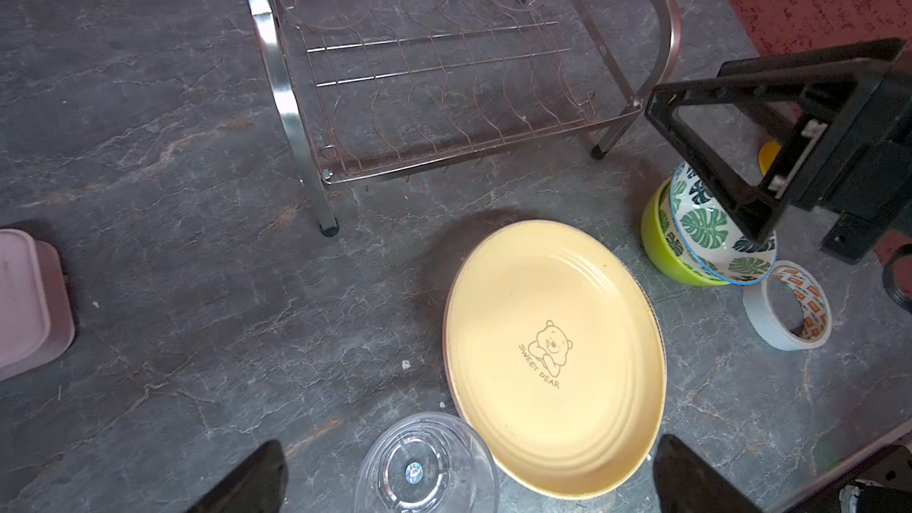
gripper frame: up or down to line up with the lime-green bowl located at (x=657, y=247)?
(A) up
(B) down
B
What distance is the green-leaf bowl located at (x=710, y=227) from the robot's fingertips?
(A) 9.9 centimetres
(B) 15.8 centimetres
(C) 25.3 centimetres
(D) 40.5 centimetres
D
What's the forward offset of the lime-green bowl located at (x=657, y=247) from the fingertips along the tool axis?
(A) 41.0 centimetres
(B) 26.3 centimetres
B
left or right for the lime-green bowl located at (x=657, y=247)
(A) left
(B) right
B
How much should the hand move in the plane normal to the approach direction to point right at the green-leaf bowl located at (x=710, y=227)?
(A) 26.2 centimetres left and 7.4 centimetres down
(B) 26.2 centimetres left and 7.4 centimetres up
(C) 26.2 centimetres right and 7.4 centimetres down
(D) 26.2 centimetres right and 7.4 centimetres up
C
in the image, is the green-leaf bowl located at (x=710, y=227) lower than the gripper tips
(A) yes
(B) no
B
